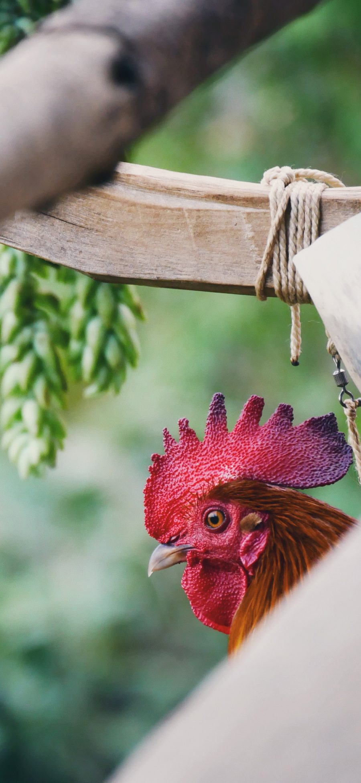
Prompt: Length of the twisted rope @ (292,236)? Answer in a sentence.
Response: It's 96 millimetres long.

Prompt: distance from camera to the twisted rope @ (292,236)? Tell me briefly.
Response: 531 millimetres from the camera.

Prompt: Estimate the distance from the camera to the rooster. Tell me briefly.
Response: 601 millimetres from the camera.

